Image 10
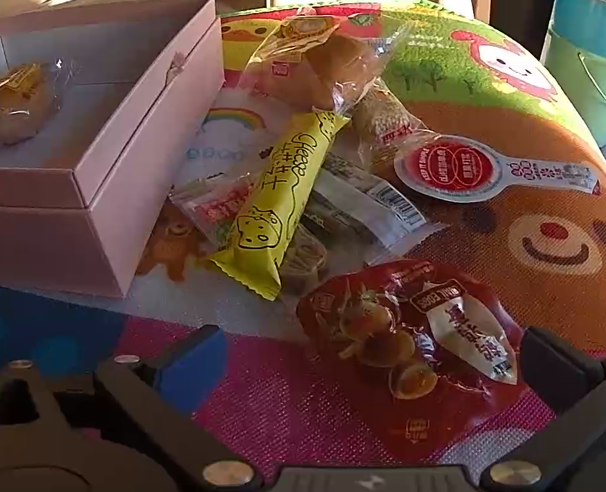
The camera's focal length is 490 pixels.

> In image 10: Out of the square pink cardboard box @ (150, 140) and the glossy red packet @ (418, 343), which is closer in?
glossy red packet
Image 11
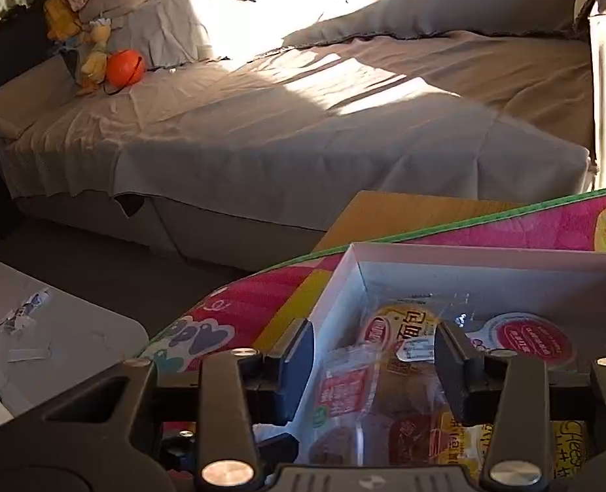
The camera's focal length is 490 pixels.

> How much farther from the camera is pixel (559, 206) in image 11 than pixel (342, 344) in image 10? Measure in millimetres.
217
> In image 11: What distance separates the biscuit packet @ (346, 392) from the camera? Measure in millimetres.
269
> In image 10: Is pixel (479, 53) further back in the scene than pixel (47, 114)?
Yes.
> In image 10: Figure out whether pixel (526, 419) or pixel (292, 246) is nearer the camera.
pixel (526, 419)
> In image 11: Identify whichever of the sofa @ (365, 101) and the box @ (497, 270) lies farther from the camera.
sofa
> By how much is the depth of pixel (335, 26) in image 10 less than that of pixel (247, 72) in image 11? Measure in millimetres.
1032
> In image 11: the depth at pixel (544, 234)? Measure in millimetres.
370
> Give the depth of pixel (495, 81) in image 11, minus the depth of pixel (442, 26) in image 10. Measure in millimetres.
394
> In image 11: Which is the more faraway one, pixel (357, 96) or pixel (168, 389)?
pixel (357, 96)
